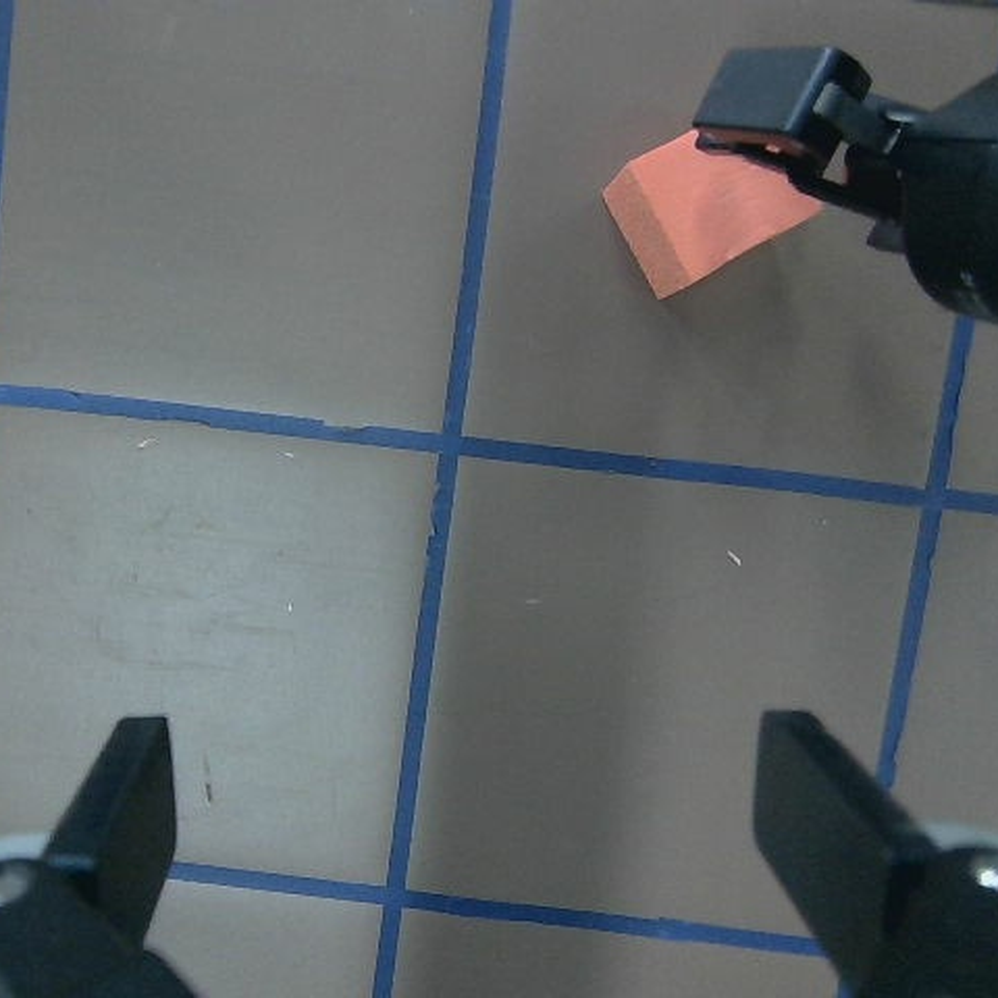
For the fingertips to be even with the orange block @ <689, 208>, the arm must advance 285 millimetres.
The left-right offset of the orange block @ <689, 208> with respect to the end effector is 108 millimetres right.
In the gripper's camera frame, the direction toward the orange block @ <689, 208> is up.
